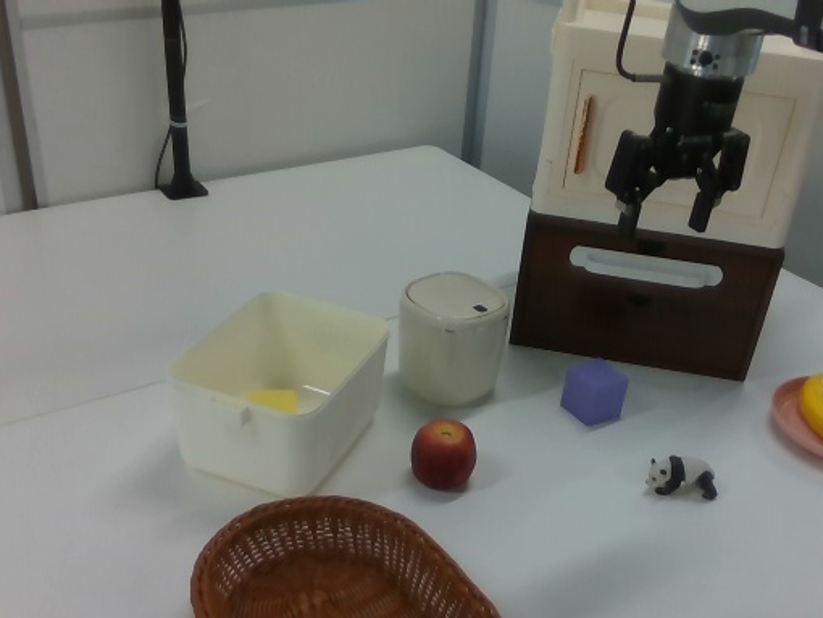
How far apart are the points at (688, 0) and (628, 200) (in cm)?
23.3
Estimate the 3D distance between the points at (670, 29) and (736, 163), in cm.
16.1
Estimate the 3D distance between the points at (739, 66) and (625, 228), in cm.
18.2
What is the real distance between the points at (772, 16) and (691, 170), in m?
0.26
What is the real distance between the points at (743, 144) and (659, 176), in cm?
10.1
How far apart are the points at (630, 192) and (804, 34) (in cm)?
27.0
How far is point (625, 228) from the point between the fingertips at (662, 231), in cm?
5.6
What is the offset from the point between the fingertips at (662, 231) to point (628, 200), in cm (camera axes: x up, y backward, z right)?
2.2, 5.2, -4.4
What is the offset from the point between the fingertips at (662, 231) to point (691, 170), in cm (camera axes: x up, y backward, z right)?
5.3, 4.3, 1.9
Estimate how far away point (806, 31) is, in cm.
69.4
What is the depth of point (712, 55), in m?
0.87
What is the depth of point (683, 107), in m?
0.91
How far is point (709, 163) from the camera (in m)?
0.96
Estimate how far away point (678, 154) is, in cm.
94.3
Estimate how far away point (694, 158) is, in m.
0.96
